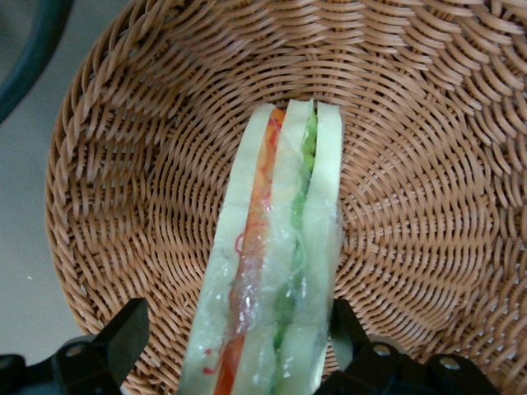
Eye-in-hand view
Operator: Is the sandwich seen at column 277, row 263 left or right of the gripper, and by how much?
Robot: right by 0.7 in
